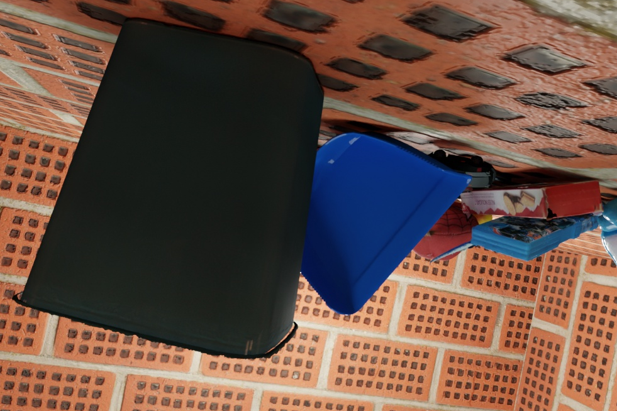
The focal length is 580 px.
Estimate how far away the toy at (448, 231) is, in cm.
105.8
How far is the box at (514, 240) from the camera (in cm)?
89.2
